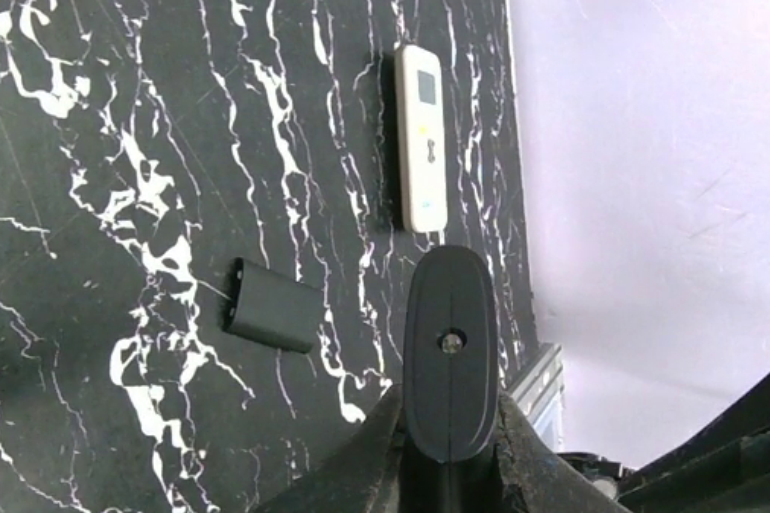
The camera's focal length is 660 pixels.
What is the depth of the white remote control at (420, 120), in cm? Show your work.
Real span: about 13.3 cm
Edges: (417, 47), (427, 232)
Span in pixels = sqrt((427 - 417)^2 + (232 - 47)^2) = 185 px
Depth = focal length * real span / span in pixels = 660 * 13.3 / 185 = 47.4 cm
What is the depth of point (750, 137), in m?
0.691
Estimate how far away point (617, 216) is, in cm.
77.9
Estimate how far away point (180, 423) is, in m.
0.313
